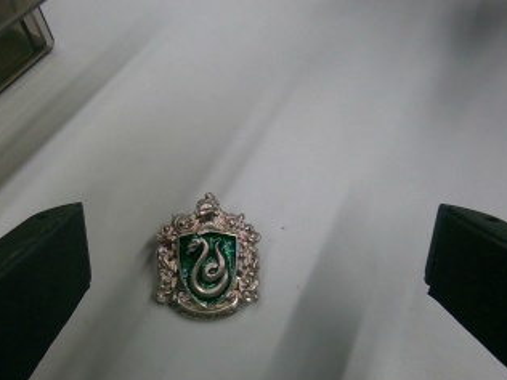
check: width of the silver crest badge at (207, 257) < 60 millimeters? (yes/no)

Yes.

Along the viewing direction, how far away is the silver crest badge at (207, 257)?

0.112 meters.

